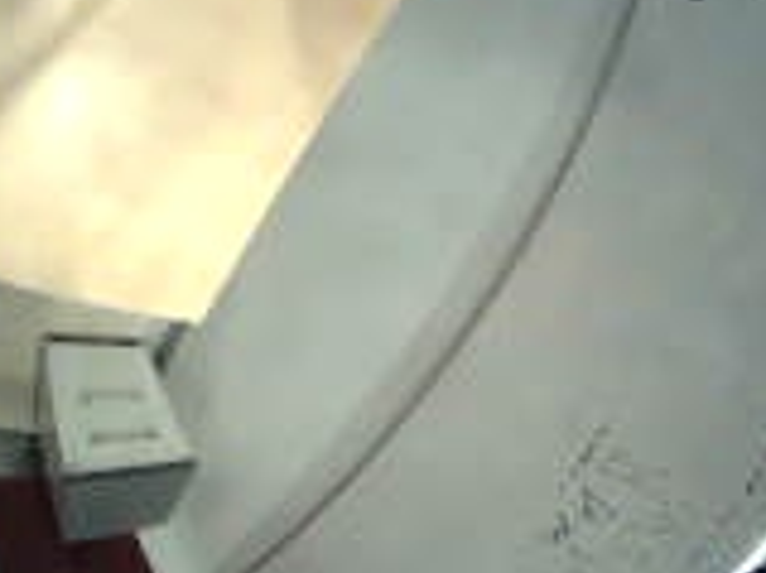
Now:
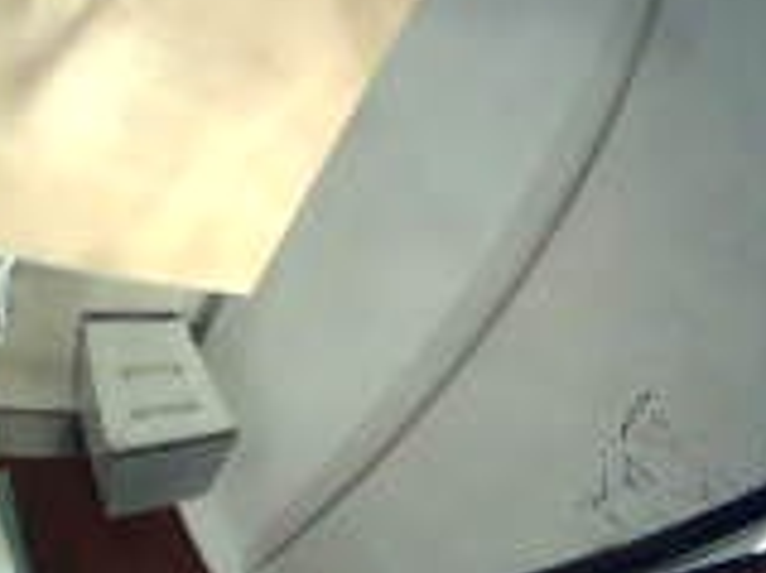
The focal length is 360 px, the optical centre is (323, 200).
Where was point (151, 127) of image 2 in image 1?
[107, 155]
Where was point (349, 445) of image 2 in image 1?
[308, 478]
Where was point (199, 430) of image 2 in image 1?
[159, 459]
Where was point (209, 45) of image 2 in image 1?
[166, 80]
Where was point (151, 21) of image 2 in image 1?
[112, 55]
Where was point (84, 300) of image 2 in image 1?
[46, 321]
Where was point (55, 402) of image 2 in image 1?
[15, 421]
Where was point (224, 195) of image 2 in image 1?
[177, 224]
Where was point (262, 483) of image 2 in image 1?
[222, 515]
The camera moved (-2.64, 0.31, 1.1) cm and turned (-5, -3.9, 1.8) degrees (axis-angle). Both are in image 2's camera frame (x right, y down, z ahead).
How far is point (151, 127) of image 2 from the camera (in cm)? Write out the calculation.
Same point in image 1: (107, 155)
Lens distortion: too large to triangulate
Depth ≈ 29.3 cm
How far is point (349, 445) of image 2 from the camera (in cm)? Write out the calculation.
Same point in image 1: (308, 478)
Lens distortion: too large to triangulate
Depth ≈ 78.2 cm
